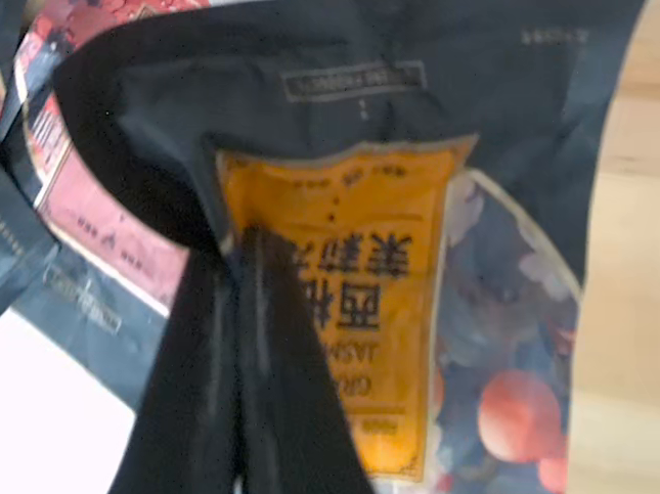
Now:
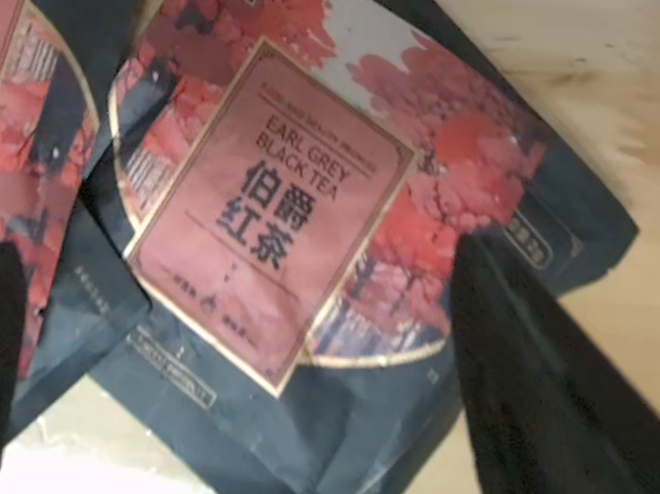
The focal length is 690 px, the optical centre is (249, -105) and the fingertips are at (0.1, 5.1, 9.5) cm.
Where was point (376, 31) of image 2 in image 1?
out of view
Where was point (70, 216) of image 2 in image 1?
out of view
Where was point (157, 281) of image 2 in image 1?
[63, 225]
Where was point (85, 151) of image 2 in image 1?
out of view
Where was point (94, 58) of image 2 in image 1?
out of view
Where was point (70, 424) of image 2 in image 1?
out of view
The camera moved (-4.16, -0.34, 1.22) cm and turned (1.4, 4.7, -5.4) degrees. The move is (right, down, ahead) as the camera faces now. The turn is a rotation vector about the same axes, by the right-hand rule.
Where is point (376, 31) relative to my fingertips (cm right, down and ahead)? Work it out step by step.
Match in image 1: out of view, so can't triangulate
Depth by eye ≈ 14.6 cm
Right of the camera ≈ 2.7 cm
Down from the camera ≈ 2.7 cm
Offset = (right, down, depth) - fingertips = (2.7, 2.7, 14.6) - (0.1, 5.1, 9.5) = (2.6, -2.4, 5.1) cm
Would closing now pinch that exact spot? no
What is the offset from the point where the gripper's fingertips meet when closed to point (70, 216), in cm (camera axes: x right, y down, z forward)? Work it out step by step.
Match in image 1: out of view, so can't triangulate
Depth by eye ≈ 13.5 cm
Right of the camera ≈ -3.5 cm
Down from the camera ≈ 5.9 cm
Offset = (right, down, depth) - fingertips = (-3.5, 5.9, 13.5) - (0.1, 5.1, 9.5) = (-3.6, 0.8, 4.0) cm
Would closing now pinch that exact spot? no
